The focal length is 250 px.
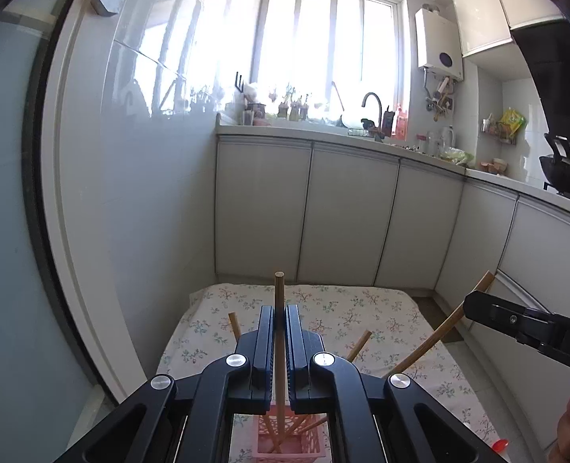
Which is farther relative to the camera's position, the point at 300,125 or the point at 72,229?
the point at 300,125

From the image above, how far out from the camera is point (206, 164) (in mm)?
891

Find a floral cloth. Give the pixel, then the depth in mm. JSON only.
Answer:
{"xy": [359, 312], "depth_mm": 588}

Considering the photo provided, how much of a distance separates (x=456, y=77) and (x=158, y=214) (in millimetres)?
1962

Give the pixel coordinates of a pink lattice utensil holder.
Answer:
(287, 451)

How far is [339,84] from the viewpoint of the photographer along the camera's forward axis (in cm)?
147.1

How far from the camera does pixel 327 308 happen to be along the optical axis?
59.7 cm

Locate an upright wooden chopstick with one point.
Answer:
[279,292]

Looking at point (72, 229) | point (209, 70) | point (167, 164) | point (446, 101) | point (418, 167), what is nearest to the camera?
point (72, 229)

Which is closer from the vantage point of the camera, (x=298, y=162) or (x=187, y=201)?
(x=187, y=201)

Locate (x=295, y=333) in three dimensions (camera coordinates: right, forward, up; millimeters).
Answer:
(4, 93, -41)

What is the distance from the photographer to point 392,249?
1126 millimetres

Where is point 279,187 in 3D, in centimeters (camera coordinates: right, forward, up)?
(-2.5, 104.0, 18.6)

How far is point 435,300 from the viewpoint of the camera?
3.941 ft

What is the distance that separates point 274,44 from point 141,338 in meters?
1.859

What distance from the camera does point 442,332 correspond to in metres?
0.124

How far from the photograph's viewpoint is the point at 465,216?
0.993 metres

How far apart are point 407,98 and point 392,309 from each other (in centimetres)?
150.0

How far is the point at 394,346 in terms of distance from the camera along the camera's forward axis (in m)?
0.477

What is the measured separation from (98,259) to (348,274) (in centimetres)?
111.2
